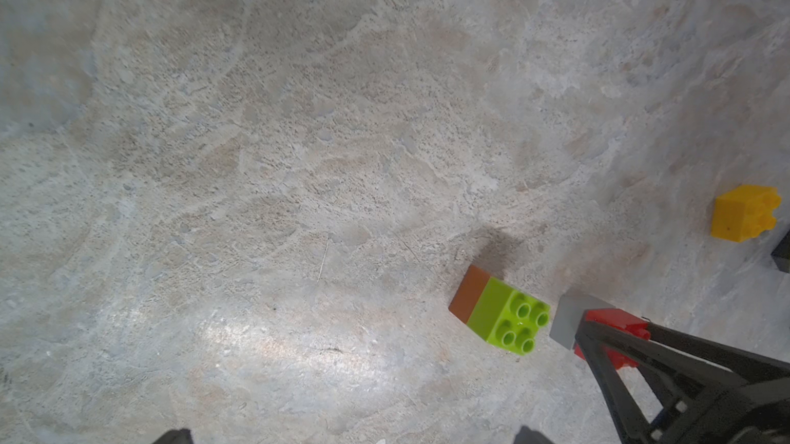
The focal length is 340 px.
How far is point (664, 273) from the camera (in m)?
0.274
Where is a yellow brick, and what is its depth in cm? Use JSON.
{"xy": [743, 208], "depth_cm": 25.1}
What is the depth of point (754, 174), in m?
0.270
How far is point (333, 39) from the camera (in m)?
0.153
